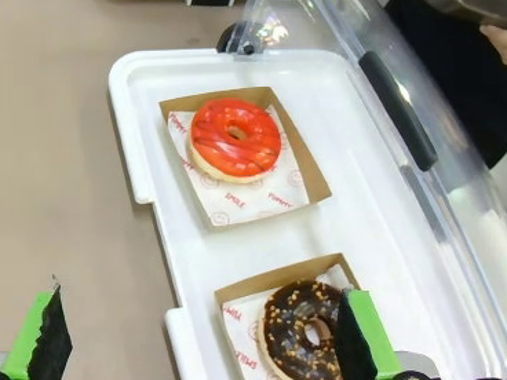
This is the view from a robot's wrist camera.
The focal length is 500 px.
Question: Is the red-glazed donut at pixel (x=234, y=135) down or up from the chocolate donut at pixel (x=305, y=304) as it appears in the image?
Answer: up

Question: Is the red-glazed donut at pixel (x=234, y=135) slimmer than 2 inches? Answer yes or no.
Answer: no

